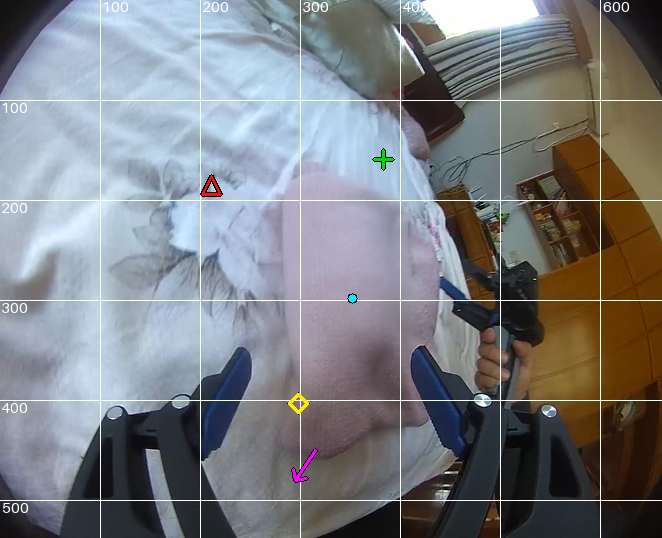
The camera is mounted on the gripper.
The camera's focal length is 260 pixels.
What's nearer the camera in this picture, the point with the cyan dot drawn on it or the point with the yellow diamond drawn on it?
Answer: The point with the yellow diamond drawn on it
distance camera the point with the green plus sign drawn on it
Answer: Approx. 51 cm
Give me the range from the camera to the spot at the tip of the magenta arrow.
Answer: Approx. 14 cm
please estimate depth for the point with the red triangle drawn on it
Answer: Approx. 17 cm
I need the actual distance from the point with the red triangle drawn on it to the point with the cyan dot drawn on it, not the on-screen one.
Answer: Approx. 14 cm
